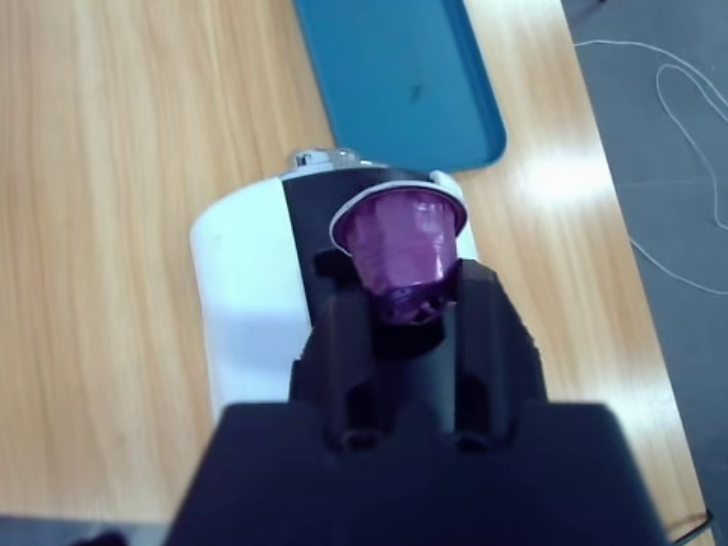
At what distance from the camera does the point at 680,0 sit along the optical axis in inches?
74.98

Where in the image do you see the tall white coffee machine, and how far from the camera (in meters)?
(243, 291), 0.128 meters

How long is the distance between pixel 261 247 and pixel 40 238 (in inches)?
9.89

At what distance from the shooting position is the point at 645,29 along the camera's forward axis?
1777mm

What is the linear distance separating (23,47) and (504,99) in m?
0.394

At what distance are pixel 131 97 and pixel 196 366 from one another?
0.198 metres

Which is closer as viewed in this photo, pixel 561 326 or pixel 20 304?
pixel 20 304

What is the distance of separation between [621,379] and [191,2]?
500 mm

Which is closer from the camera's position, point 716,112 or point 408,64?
point 408,64

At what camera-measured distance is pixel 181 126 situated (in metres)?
0.354

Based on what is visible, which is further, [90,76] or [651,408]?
[651,408]

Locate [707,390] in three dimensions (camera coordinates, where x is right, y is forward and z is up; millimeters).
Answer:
(1196, 1429, -408)

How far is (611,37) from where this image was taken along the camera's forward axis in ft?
5.591

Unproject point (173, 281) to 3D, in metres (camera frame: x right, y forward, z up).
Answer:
(-0.129, 0.325, -0.006)

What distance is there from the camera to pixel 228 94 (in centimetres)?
37.1

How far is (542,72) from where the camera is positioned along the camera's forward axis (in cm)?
48.2

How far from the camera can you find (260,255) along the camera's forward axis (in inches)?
5.13

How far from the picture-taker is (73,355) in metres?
0.298
